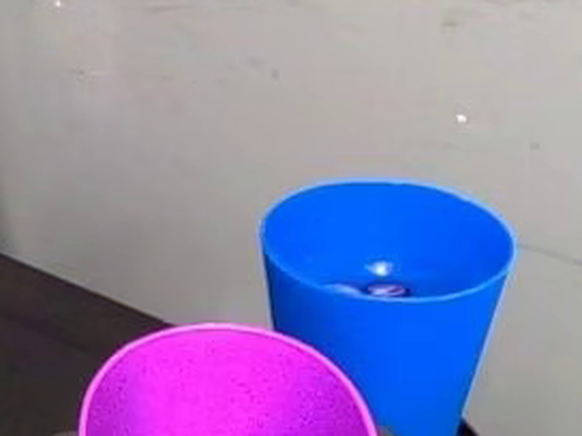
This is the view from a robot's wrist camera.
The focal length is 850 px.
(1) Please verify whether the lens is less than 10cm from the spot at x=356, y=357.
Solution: No.
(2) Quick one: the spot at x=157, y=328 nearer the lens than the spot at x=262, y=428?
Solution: No.
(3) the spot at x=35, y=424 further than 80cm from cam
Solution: No.
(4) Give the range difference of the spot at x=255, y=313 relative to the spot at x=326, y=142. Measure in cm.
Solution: About 13.1cm.
